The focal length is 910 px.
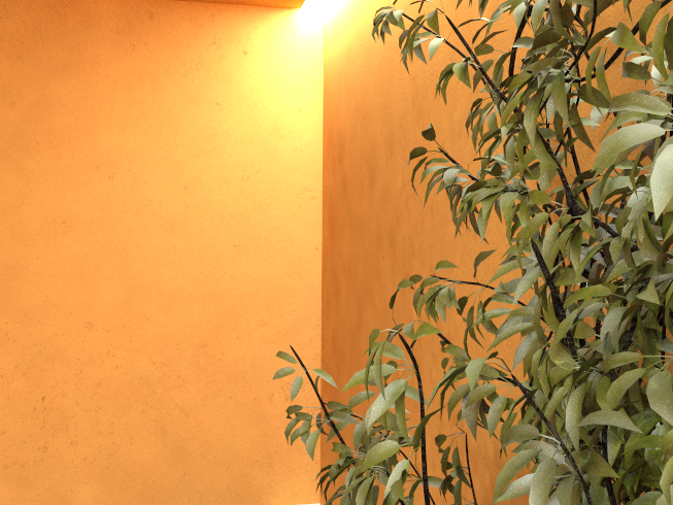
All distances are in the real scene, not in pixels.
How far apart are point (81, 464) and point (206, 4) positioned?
240 cm

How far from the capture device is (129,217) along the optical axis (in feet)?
15.2

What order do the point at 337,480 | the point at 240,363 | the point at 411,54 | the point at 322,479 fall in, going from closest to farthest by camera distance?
the point at 411,54
the point at 322,479
the point at 337,480
the point at 240,363

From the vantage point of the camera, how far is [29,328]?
14.9 ft

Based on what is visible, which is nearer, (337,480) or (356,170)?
(356,170)

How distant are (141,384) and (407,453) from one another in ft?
6.37

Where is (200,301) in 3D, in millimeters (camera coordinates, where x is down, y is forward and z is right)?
(251, 4708, -695)

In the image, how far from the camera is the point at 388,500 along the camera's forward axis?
1244 mm

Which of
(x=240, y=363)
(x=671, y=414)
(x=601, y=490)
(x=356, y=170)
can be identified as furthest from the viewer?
(x=240, y=363)

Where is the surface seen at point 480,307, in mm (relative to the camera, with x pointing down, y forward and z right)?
(103, 1699, 270)

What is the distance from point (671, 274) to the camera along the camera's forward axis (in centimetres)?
108

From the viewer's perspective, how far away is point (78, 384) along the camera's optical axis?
4600 millimetres

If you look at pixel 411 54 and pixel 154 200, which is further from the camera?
pixel 154 200

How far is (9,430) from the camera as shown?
4543 millimetres

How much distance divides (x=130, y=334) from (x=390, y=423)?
3.53 meters

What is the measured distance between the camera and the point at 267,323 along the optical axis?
478 cm

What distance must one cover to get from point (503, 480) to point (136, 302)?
3.91m

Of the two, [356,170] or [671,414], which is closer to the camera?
[671,414]

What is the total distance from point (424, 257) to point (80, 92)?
7.79 ft

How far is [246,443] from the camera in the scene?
4.77m

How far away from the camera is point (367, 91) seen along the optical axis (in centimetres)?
379

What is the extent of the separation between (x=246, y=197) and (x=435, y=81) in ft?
6.74

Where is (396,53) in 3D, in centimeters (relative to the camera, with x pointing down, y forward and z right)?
(-73, 334, 22)
